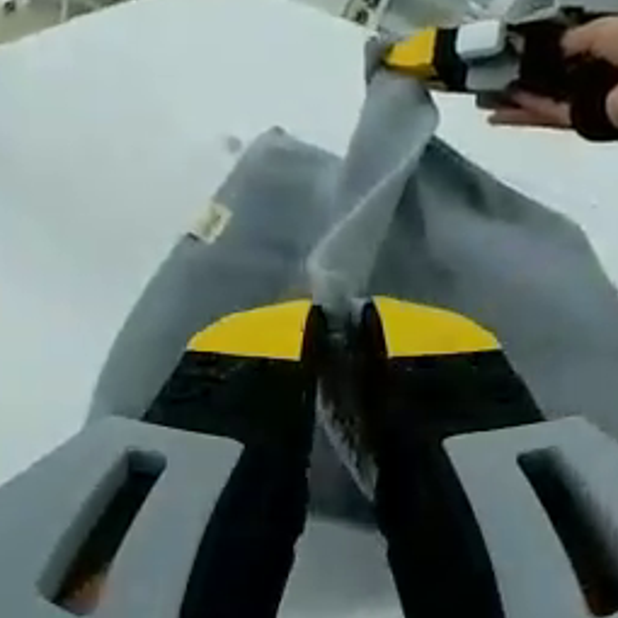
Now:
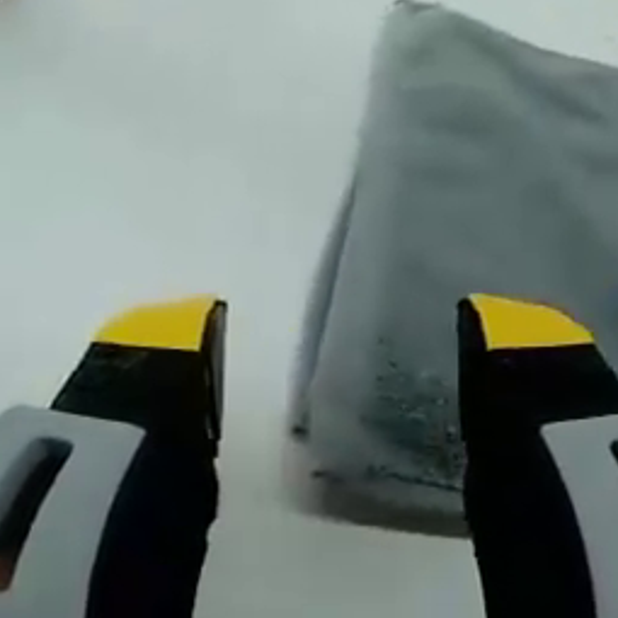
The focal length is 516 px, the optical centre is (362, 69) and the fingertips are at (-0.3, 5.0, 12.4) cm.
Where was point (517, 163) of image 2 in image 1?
[327, 276]
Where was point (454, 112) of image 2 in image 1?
[280, 232]
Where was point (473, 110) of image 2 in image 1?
[302, 231]
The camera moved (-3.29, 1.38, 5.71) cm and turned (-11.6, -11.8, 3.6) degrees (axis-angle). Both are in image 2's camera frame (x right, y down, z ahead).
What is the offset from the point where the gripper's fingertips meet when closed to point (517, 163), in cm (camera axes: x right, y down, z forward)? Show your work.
In image 1: (327, 276)
Lens distortion: too large to triangulate
Estimated depth ≈ 25.9 cm
Right of the camera ≈ 8.1 cm
Down from the camera ≈ 5.0 cm
From the fingertips = (right, down, depth) − fingertips = (8.1, 5.0, 25.9) − (-0.3, 5.0, 12.4) = (8.4, 0.0, 13.5) cm
Is that point where the fingertips would close? no
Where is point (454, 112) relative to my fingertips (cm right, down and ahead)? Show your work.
In image 1: (280, 232)
Lens distortion: too large to triangulate
Estimated depth ≈ 28.4 cm
Right of the camera = (x − centre x) × depth / focal length = (454 − 362) × 28.4 / 516 = 5.1 cm
Down from the camera = (y − centre y) × depth / focal length = (112 − 69) × 28.4 / 516 = 2.4 cm
From the fingertips = (right, down, depth) − fingertips = (5.1, 2.4, 28.4) − (-0.3, 5.0, 12.4) = (5.4, -2.6, 16.0) cm
Is that point where the fingertips would close? no
